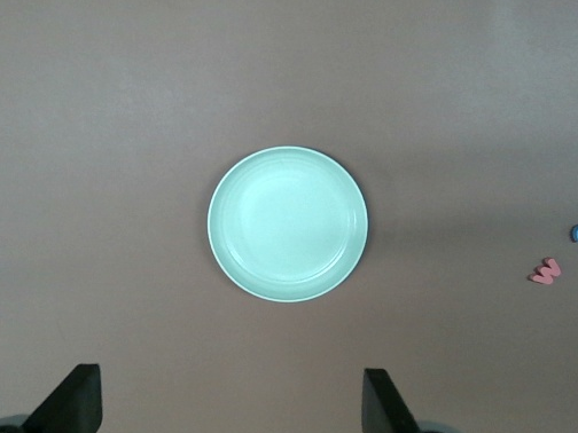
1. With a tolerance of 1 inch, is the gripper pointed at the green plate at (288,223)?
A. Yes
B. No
B
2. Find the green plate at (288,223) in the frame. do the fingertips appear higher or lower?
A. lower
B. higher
A
